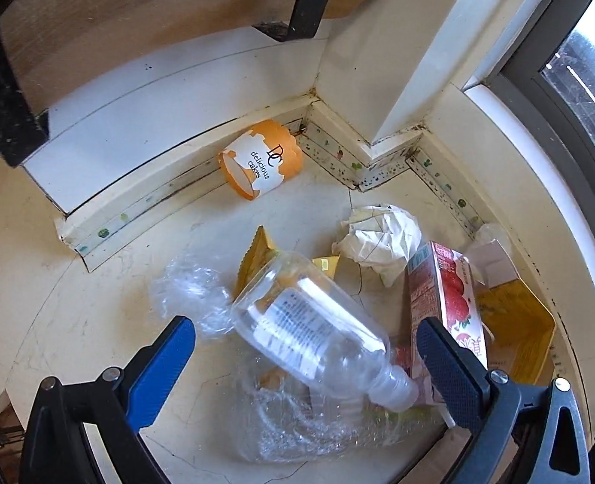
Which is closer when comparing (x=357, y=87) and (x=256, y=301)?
(x=256, y=301)

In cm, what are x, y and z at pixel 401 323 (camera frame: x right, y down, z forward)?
(9.1, 7.1, 21.3)

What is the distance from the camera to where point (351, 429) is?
0.477 ft

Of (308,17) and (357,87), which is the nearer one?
(308,17)

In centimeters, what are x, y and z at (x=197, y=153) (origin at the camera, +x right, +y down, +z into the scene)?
(-8.3, -7.3, 20.0)

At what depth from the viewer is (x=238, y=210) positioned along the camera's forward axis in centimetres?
22.5

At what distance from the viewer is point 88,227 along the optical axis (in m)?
0.162

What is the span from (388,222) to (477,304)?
4.12 inches

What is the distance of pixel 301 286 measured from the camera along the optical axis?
0.399 ft

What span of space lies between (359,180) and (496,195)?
0.559 ft

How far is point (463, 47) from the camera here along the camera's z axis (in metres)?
0.156

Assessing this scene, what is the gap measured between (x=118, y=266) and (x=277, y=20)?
0.215 metres

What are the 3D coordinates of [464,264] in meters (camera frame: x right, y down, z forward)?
(0.148, 0.020, 0.201)

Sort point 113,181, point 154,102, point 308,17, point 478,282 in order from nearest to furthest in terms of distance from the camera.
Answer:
point 308,17, point 154,102, point 113,181, point 478,282

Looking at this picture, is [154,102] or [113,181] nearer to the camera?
[154,102]

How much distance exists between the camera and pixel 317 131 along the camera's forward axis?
25.8 cm

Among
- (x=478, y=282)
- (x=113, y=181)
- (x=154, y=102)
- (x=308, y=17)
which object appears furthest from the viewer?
(x=478, y=282)

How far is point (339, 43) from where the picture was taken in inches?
7.33

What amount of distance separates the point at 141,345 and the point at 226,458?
4.24 inches

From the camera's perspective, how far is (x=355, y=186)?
10.28 inches

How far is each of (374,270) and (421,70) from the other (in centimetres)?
17.2

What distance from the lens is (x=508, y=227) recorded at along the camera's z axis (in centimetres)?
24.3

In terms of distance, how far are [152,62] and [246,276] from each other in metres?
0.150
